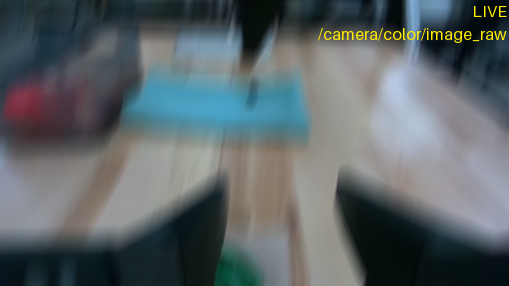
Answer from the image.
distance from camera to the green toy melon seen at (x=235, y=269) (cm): 12.3
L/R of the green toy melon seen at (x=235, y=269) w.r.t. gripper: left
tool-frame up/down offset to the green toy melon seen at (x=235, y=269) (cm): 4.3 down
